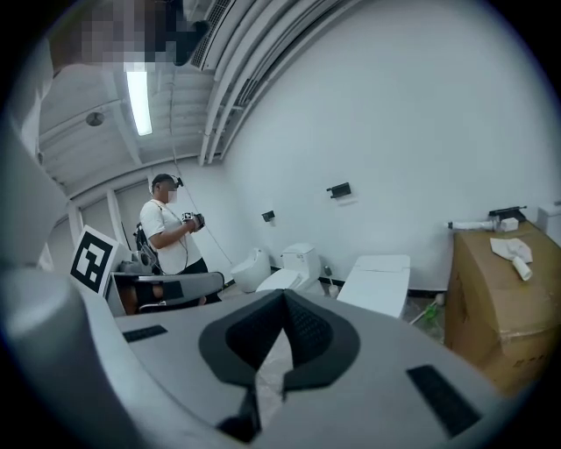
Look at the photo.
Q: Measure the straight-line distance from point (296, 117) to point (210, 260). (in m)
A: 2.60
Q: How far away does point (225, 160) sit from the point where this was shot (m)?
A: 2.42
Q: Which has the lower depth value, point (341, 163) or point (210, 260)?
A: point (341, 163)
Q: Say the depth of point (268, 180). (in m)
A: 1.69
Q: From the viewpoint of this shot, is point (270, 251) under 5.7 m away?
A: Yes.
Q: Give me the depth of point (296, 117). (in m)
A: 1.06
Q: Give me the range from the camera to point (349, 268). (in m)
A: 1.26
Q: Quick check: how far is point (270, 251) from point (225, 160) (m)?
A: 2.02
